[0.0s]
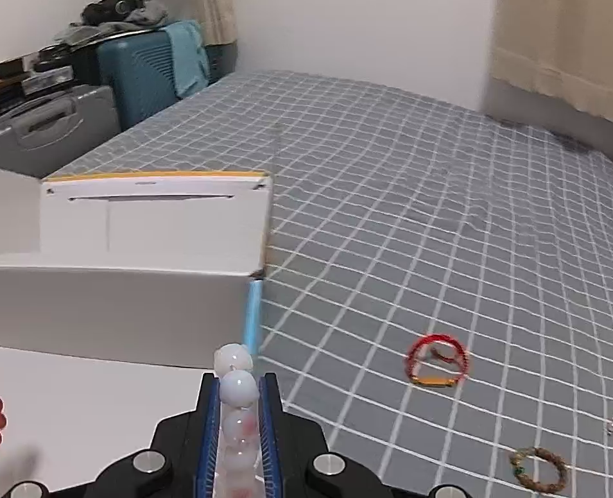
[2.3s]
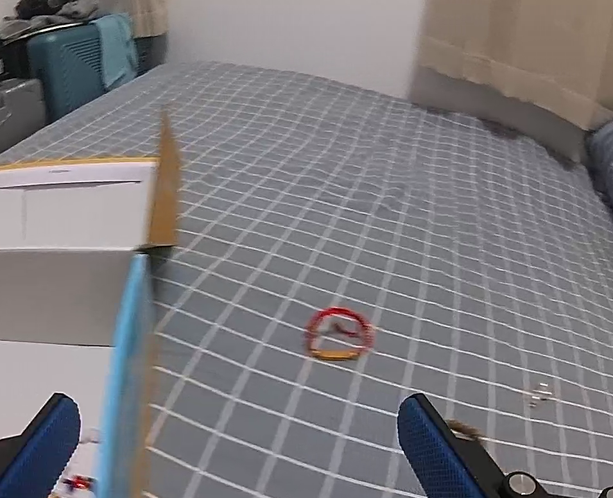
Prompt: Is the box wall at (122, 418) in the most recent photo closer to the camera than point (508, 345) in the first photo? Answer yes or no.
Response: Yes

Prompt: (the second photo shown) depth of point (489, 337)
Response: 45.1 cm

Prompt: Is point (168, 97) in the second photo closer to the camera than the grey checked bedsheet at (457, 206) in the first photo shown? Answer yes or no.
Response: No

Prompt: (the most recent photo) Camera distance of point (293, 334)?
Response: 40.3 cm

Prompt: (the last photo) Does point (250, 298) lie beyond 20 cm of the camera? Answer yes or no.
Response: Yes

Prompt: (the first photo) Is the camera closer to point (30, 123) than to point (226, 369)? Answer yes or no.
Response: No

